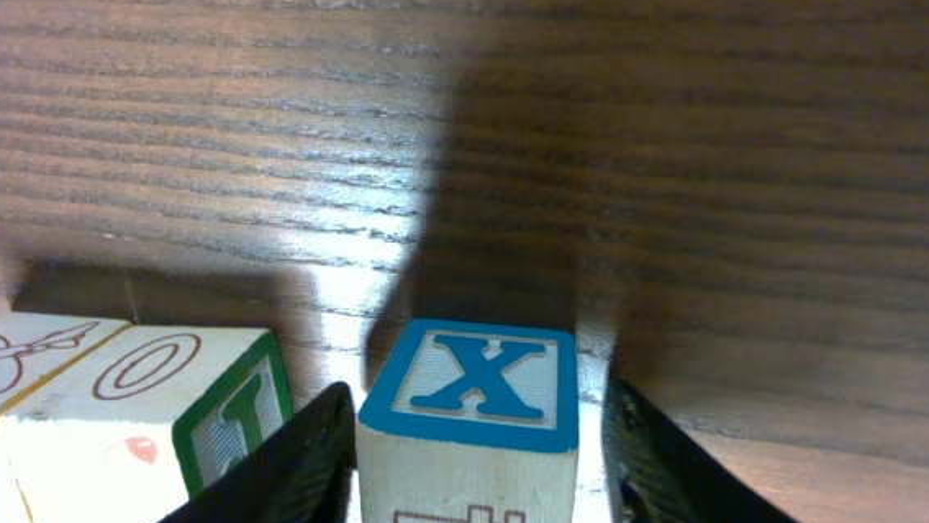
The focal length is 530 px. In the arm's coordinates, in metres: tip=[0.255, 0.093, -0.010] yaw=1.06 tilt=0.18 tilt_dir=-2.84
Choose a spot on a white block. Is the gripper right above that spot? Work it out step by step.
White block: at (22, 348)
Spot straight below the gripper: (472, 429)
Offset right in the image ≈ -0.083 m
Offset up in the image ≈ 0.012 m
Image right, in the arm's axes = (cos(yaw), sin(yaw)) = (cos(1.06), sin(1.06)) = (0.489, 0.872)
Image up, in the arm's axes = (-sin(yaw), cos(yaw)) = (-0.872, 0.489)
Move = offset right × image right + offset up × image up = -0.083 × (0.489, 0.872) + 0.012 × (-0.872, 0.489) = (-0.051, -0.067) m
New position = tip + move = (0.255, 0.093) + (-0.051, -0.067) = (0.204, 0.026) m
Length of the move = √((-0.051)² + (-0.067)²) = 0.084 m
Lined up (within 0.02 m)? 0.084 ≥ 0.02, so no
